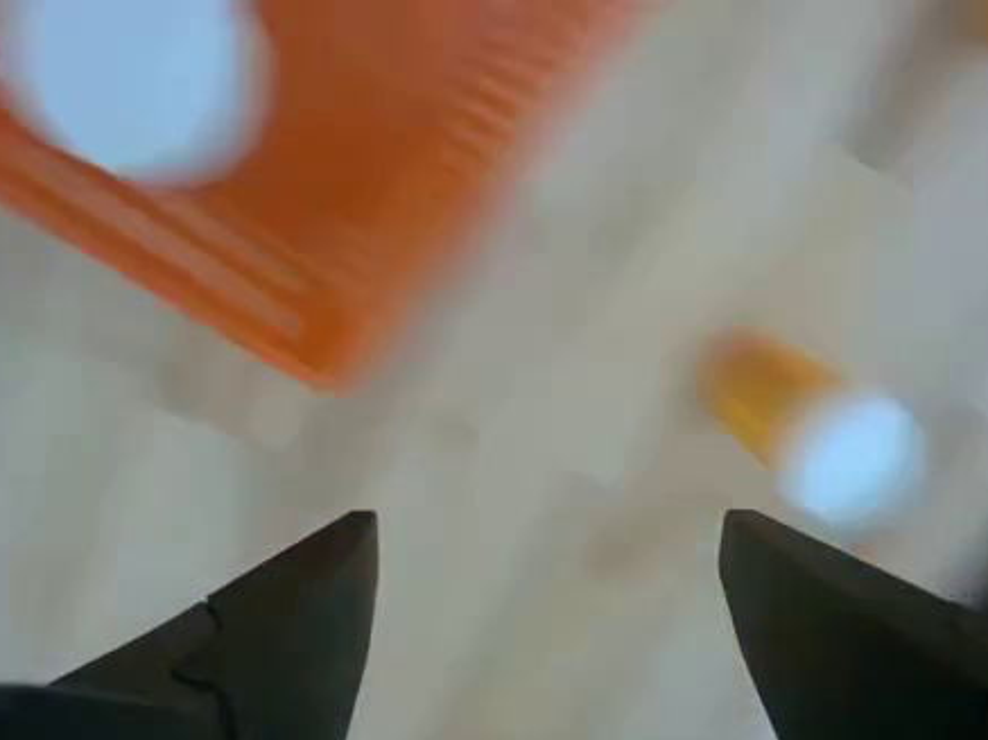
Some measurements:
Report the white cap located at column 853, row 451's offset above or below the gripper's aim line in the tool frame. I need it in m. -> Move 0.04 meters down.
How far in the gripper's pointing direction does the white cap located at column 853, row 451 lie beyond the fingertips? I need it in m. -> 0.11 meters more.
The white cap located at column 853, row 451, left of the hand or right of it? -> Right for the white cap located at column 853, row 451.
